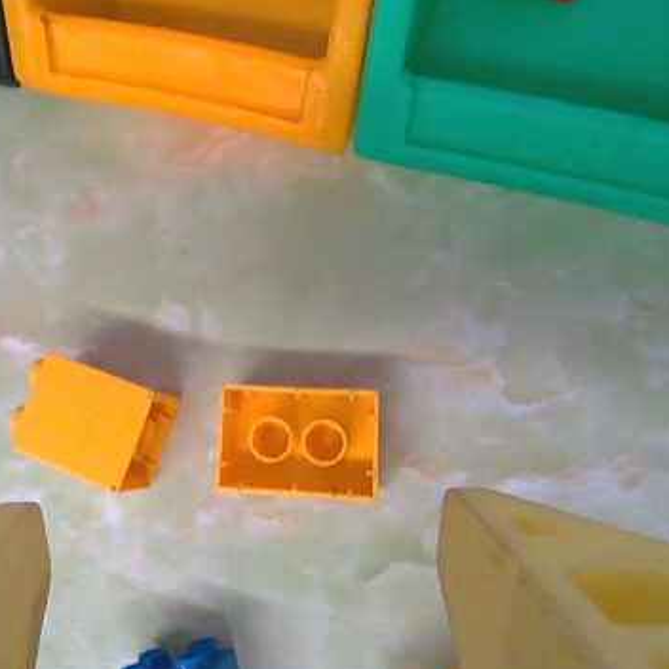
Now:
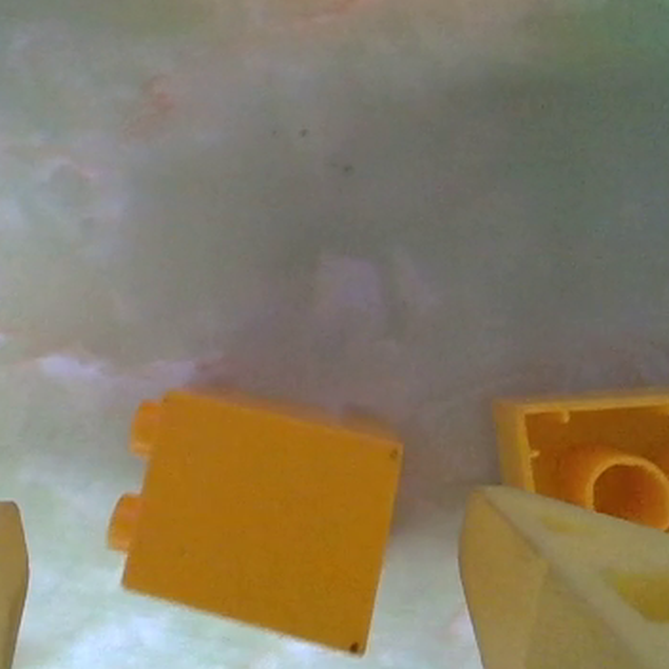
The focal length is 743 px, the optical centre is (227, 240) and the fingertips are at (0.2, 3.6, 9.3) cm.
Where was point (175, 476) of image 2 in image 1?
[44, 397]
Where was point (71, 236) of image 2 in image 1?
[30, 272]
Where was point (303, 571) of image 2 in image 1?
[96, 448]
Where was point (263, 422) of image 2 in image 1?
[91, 373]
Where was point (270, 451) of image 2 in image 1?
[92, 388]
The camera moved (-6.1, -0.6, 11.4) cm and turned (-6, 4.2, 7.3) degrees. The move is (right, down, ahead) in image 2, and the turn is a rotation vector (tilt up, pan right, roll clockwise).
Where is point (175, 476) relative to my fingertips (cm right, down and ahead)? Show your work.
In image 1: (44, 397)
Lens distortion: small
Corrected for the turn = (44, 397) rotated by (6, -4.2, -7.3) degrees = (6, 345)
Parallax in x = 6 - 175 = -169 px
Pixels from centre = 6 - 227 = -221 px
Depth = (focal length * move right - pixels from centre * move ahead) / parallax = (743 * (-6.1) - (-221) * 11.4) / (-169) = (-4532.3 - (-2519.4)) / (-169) = -2012.9 / (-169) = 11.9 cm
Right of the camera = (x - centre x) * depth / focal length = (175 - 227) * 11.9 / 743 = -0.8 cm
Down from the camera = (y - centre y) * depth / focal length = (476 - 240) * 11.9 / 743 = 3.8 cm
From the fingertips = (right, down, depth) - fingertips = (-0.8, 3.8, 11.9) - (0.2, 3.6, 9.3) = (-1.0, 0.2, 2.6) cm
Would the fingertips close on that exact spot? no
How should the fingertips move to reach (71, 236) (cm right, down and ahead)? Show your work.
In image 1: (30, 272)
Lens distortion: small
Corrected for the turn = (30, 272) rotated by (6, -4.2, -7.3) degrees = (-28, 223)
Parallax in x = -28 - 71 = -99 px
Pixels from centre = -28 - 227 = -255 px
Depth = (focal length * move right - pixels from centre * move ahead) / parallax = (743 * (-6.1) - (-255) * 11.4) / (-99) = (-4532.3 - (-2907)) / (-99) = -1625.3 / (-99) = 16.4 cm
Right of the camera = (x - centre x) * depth / focal length = (71 - 227) * 16.4 / 743 = -3.4 cm
Down from the camera = (y - centre y) * depth / focal length = (236 - 240) * 16.4 / 743 = -0.1 cm
From the fingertips = (right, down, depth) - fingertips = (-3.4, -0.1, 16.4) - (0.2, 3.6, 9.3) = (-3.6, -3.7, 7.1) cm
Would the fingertips close on that exact spot? no
